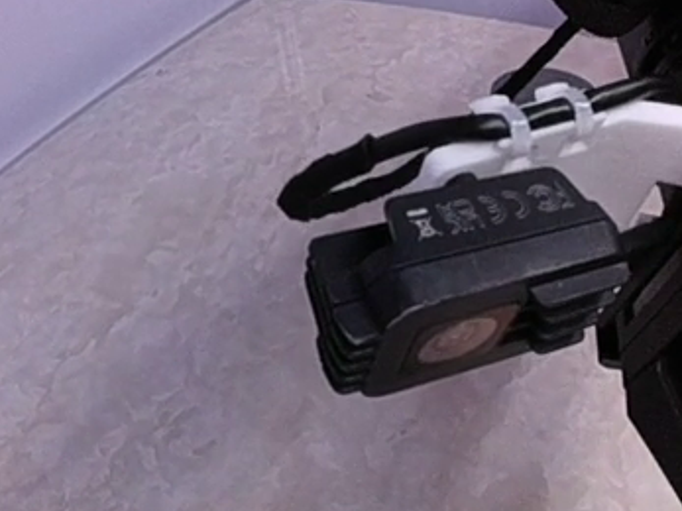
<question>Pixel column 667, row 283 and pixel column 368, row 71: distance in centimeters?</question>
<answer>~45.1 centimetres</answer>
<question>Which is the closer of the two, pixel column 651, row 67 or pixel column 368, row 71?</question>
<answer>pixel column 651, row 67</answer>
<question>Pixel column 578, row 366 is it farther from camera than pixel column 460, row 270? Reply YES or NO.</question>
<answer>YES</answer>
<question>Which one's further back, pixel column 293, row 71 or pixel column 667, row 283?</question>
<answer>pixel column 293, row 71</answer>
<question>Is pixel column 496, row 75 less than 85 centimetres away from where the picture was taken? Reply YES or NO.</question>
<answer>YES</answer>
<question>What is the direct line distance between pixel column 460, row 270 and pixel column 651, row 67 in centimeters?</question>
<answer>~11.0 centimetres</answer>
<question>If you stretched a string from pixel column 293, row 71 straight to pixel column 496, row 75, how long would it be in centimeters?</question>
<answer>~16.9 centimetres</answer>
